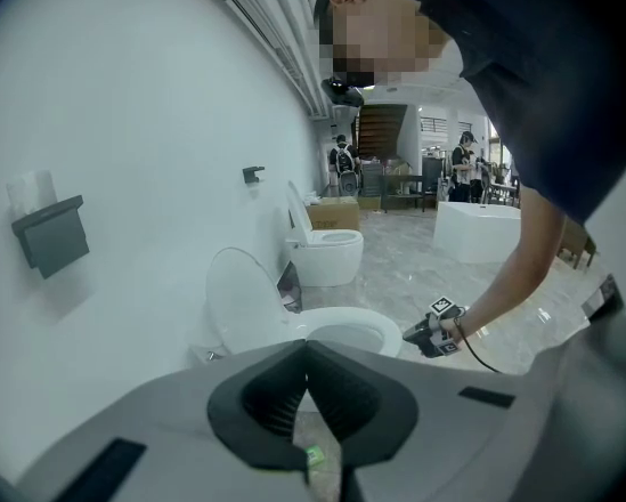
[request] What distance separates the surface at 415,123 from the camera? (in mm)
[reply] 3607
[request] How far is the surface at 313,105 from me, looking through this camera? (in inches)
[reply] 132.4
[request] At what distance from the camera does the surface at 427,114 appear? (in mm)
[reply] 3521
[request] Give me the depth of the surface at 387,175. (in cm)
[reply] 403.5
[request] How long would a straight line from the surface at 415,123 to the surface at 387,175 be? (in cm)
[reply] 169.4
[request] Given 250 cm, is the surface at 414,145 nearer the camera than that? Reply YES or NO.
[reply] NO
